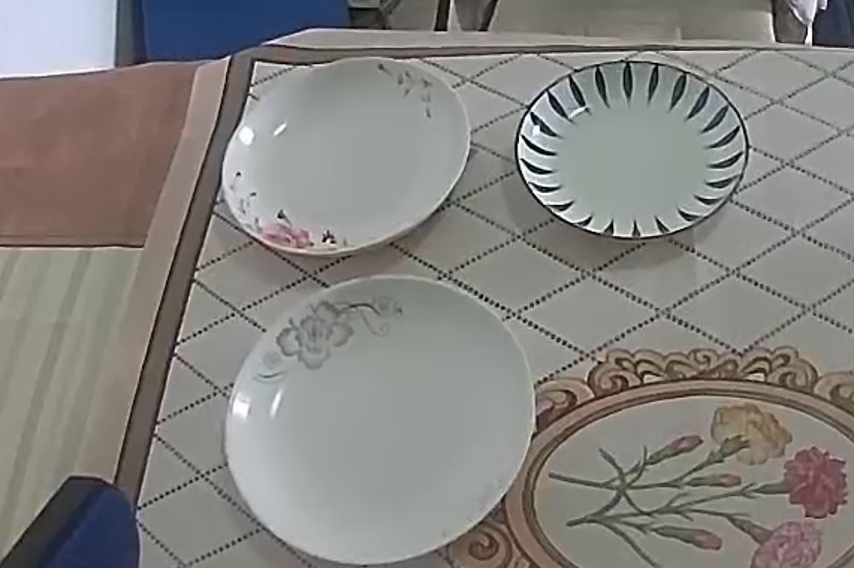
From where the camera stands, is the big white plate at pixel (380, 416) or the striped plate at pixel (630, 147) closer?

the big white plate

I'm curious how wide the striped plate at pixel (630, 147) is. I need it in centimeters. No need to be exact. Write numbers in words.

nineteen centimetres

